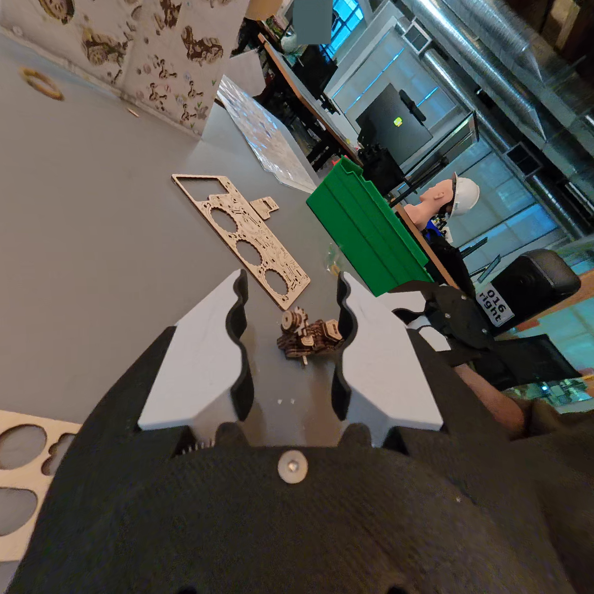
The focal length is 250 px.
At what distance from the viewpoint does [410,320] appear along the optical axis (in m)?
0.259

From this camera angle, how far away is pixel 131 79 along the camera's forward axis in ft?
0.775

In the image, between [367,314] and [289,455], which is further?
[367,314]

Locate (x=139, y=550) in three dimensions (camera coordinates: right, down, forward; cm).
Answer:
(-2.5, 4.1, 4.0)

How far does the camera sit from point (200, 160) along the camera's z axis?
0.288m

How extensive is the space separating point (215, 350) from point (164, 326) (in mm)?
91

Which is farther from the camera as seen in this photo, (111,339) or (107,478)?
(111,339)

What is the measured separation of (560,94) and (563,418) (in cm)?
495.5

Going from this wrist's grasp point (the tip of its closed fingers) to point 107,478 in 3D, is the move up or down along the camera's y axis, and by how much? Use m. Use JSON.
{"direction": "down", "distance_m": 0.052}

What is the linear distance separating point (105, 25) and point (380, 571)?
0.348 m

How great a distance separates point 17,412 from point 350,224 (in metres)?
0.460

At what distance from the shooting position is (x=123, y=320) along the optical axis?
0.139 metres

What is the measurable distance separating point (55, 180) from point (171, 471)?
0.628ft

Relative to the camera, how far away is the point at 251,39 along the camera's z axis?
366.8cm

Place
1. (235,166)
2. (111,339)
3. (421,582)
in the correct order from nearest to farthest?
(421,582) < (111,339) < (235,166)

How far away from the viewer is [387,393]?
69 millimetres

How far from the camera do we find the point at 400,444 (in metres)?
0.061

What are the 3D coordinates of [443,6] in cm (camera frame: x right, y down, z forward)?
(240.4, -476.6, 408.2)

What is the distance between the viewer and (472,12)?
3605 millimetres

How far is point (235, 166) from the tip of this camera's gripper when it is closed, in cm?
26.5

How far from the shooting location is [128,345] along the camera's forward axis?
134mm

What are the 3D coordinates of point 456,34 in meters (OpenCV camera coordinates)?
(2.622, -4.312, 4.089)

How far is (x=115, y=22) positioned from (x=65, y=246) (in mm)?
207

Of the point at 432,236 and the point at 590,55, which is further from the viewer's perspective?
the point at 590,55

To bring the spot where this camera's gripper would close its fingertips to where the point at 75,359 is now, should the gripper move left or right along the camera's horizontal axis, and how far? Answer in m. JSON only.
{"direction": "left", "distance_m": 0.102}

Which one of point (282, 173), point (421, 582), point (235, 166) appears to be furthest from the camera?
point (282, 173)

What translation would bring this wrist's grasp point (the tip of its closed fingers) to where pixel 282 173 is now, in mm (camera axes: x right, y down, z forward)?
(-28, -223, 325)
